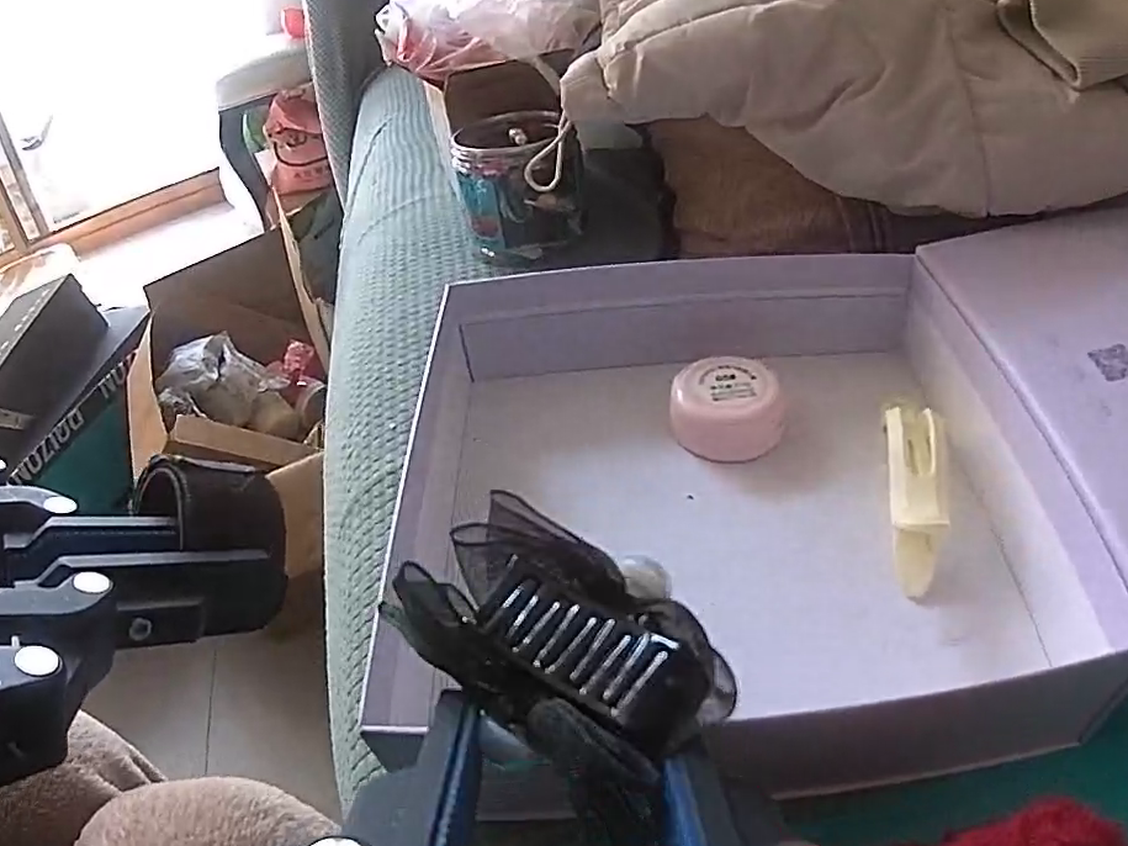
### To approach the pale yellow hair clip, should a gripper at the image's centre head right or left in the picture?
right

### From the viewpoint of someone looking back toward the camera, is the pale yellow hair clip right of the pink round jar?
no

